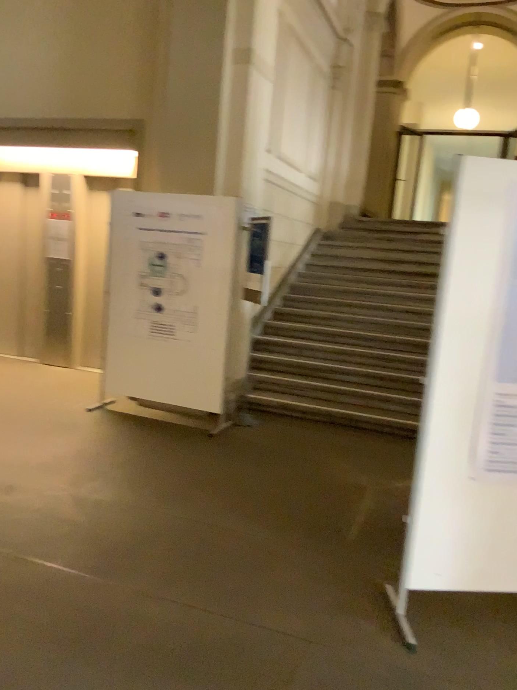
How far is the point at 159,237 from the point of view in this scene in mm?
4970

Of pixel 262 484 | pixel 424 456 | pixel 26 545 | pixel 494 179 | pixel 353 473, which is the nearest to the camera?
pixel 494 179

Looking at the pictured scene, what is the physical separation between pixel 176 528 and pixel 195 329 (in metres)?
2.12

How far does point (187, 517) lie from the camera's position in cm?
328

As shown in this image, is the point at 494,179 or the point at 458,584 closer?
the point at 494,179

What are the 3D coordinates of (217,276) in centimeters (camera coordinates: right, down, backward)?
(-33, -56, -480)

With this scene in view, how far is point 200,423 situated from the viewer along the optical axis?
495cm

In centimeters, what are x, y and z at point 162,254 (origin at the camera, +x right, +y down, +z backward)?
(-82, -77, -498)

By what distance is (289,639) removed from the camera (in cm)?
233

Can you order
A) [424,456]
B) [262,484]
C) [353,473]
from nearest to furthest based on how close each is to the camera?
[424,456], [262,484], [353,473]

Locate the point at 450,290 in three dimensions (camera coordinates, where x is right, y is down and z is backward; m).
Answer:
(0.77, -0.22, -2.34)

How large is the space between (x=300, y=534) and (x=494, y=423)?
4.27ft

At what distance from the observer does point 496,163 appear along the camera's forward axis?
7.47ft

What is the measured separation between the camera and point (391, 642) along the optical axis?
7.72 ft

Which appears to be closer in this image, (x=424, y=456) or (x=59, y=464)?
(x=424, y=456)

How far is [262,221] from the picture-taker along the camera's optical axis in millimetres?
4929

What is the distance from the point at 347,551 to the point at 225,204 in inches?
112

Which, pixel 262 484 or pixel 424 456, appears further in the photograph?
pixel 262 484

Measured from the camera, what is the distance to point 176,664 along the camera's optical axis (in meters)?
2.13

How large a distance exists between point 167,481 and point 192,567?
103cm

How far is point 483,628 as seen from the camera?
2.51 m

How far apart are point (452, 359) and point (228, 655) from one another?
1441 mm

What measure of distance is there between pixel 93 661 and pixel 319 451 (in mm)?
2757
